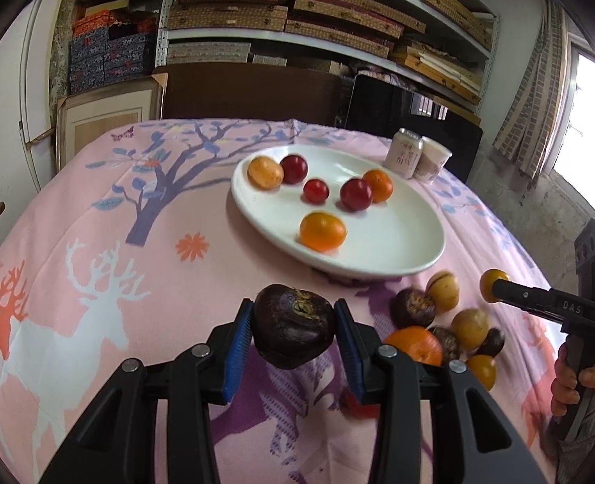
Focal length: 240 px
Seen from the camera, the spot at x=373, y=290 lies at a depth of 206 millimeters.
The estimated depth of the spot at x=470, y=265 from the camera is 267 millimeters.
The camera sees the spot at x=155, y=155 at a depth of 323 millimeters.
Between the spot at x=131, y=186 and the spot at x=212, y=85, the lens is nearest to the spot at x=131, y=186.
